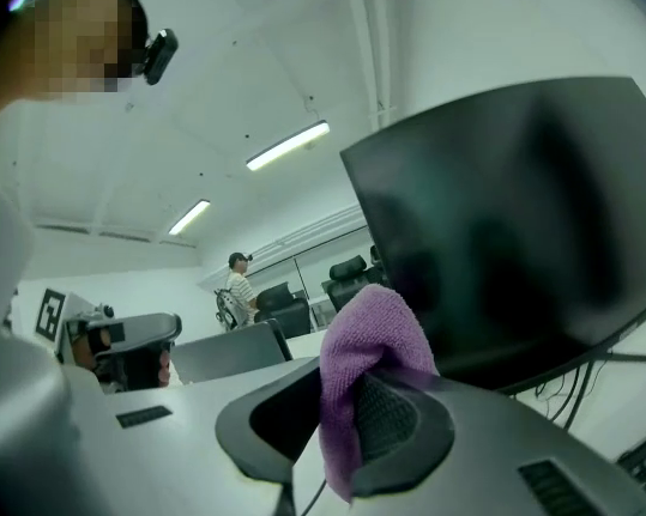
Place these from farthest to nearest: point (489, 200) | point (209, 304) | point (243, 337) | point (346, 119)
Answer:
point (209, 304) → point (346, 119) → point (243, 337) → point (489, 200)

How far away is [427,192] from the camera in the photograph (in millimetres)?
177

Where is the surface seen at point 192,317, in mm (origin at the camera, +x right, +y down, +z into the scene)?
(-3294, 1436, 3903)

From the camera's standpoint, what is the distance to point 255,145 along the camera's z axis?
270.6 centimetres

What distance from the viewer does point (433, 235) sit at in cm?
17.7

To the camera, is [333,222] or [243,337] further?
[333,222]

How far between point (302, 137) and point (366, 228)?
2.180m

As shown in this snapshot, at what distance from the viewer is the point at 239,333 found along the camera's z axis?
61.8 centimetres

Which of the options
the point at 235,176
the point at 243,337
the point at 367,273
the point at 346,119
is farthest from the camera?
the point at 235,176

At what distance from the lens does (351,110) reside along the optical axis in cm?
244.8

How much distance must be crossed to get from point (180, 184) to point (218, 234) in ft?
6.184

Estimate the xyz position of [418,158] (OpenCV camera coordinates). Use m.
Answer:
(0.107, -0.116, 0.178)

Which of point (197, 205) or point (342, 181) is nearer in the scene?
point (197, 205)

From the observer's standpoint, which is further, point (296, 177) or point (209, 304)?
point (209, 304)

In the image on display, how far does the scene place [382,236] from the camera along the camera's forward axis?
20.5 centimetres

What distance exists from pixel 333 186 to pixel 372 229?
3.673 meters

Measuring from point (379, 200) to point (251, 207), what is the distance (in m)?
4.510

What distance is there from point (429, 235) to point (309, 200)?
3.774m

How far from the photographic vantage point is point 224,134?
2.290 meters

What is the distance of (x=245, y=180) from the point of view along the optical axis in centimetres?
339.7

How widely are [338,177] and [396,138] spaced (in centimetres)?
368.5

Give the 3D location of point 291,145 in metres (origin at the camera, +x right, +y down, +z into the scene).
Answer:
(-0.432, -1.505, 2.230)

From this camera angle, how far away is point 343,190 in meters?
3.538
